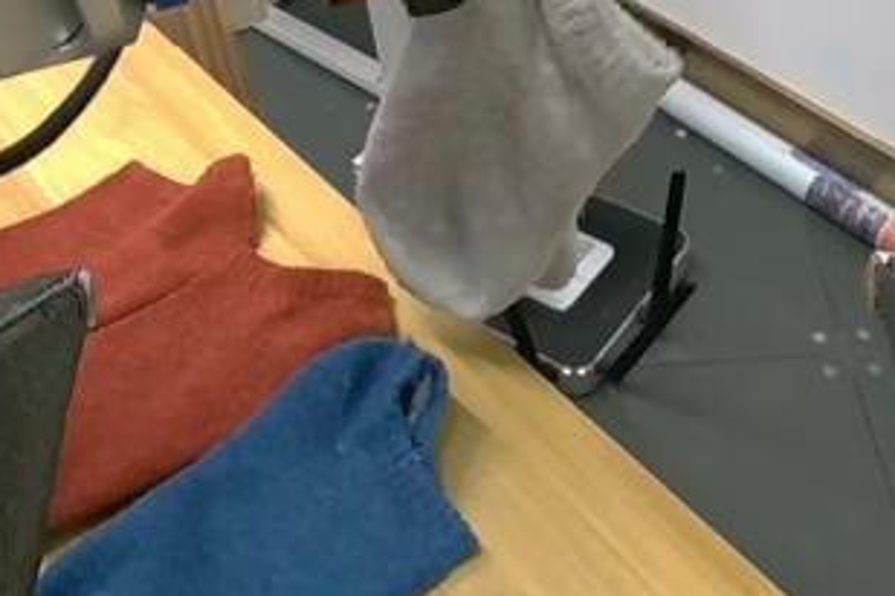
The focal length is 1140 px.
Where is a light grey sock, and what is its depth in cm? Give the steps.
Location: (519, 91)
Edges: (400, 61), (612, 160)
Size in pixels = √((612 − 400)² + (160 − 61)²) = 234 px
Real size ≈ 7.2 cm
Distance from the camera = focal length × real size ÷ size in pixels = 1140 × 7.2 ÷ 234 = 35.1 cm
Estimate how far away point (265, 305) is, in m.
0.446
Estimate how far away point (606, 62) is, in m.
0.317
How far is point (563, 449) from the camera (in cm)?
39.0
